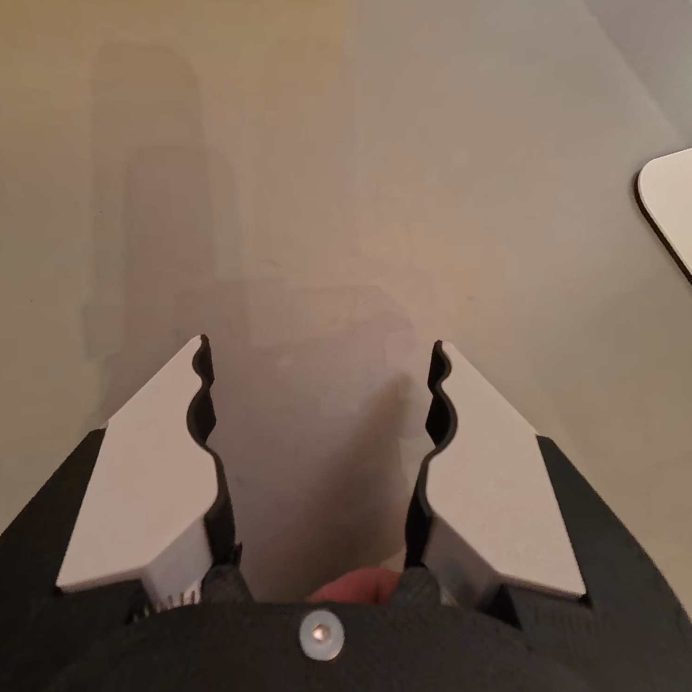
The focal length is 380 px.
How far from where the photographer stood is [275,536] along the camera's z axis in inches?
5.08

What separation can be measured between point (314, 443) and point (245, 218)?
0.106m

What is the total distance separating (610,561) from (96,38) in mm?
279

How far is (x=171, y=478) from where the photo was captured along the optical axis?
2.83 inches

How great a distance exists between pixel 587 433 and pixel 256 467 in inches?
5.81

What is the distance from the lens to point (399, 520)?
0.464ft

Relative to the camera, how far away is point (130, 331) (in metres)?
0.143

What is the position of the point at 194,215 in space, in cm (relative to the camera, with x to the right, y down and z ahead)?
(-6.8, -5.7, 16.8)

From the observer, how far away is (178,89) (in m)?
0.191

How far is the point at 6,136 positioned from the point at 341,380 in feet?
0.585

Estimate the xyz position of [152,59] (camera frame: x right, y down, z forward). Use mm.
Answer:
(-97, -140, 193)

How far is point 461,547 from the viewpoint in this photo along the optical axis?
6.4cm

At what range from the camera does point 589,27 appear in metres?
0.290

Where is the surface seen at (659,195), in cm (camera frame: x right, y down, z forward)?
(17.8, -8.4, 23.9)

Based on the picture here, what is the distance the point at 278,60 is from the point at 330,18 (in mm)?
49

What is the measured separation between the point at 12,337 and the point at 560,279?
24.5 cm

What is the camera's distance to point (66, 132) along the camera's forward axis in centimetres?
16.8

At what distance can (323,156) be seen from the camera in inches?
7.76
